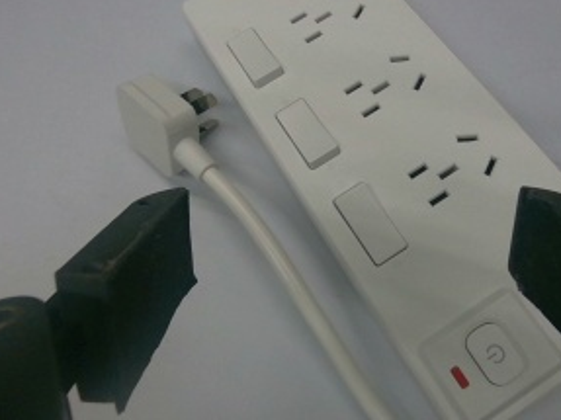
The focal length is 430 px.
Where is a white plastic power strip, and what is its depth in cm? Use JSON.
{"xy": [409, 161], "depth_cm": 16.1}
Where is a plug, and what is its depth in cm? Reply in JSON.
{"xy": [159, 112], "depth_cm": 16.7}
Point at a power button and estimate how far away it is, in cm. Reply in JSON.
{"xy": [493, 348], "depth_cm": 13.5}
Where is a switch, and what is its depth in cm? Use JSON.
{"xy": [258, 63], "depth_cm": 18.1}
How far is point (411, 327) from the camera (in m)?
0.141
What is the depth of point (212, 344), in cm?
17.1
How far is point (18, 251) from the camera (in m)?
0.194
